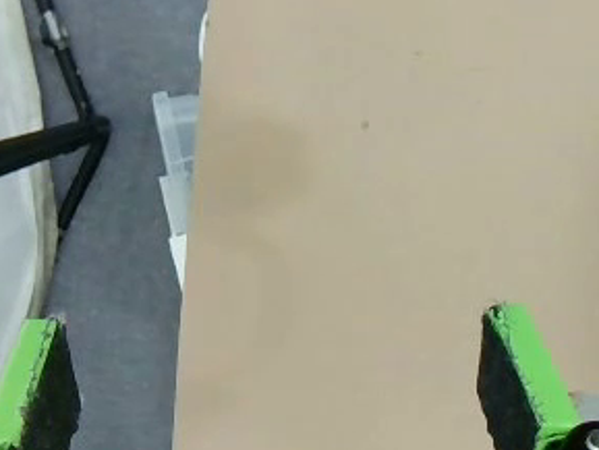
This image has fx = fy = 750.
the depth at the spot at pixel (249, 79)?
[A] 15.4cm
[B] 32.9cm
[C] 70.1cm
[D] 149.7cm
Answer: [B] 32.9cm
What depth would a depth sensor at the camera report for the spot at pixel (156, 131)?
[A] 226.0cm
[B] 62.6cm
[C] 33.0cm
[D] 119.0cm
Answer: [D] 119.0cm
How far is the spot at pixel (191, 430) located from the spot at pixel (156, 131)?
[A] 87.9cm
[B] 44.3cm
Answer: [A] 87.9cm
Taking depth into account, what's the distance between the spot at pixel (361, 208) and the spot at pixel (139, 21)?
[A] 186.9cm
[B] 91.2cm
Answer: [B] 91.2cm
